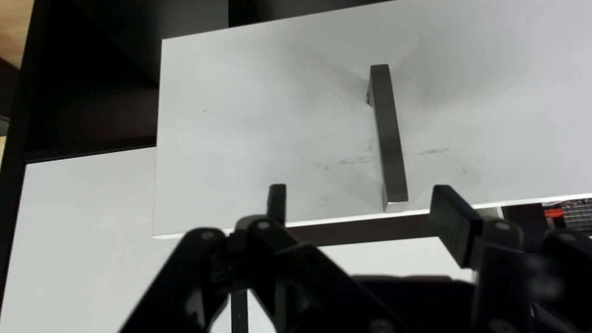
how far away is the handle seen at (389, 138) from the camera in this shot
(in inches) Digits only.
7.8
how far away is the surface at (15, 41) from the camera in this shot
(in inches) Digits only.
32.5
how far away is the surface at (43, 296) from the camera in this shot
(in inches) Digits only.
18.5
